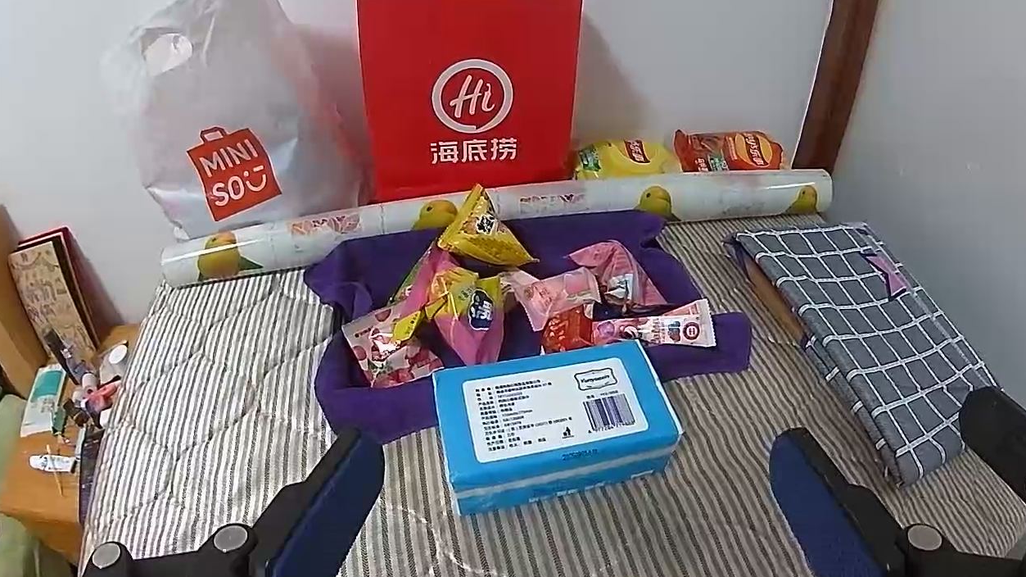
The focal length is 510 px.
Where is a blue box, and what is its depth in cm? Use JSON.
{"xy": [555, 424], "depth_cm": 32.0}
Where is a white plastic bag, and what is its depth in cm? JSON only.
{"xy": [232, 128], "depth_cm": 39.0}
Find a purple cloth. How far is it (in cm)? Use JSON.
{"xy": [355, 279], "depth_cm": 46.6}
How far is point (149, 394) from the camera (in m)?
0.34
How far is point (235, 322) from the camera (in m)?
0.43
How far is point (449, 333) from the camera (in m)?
0.38
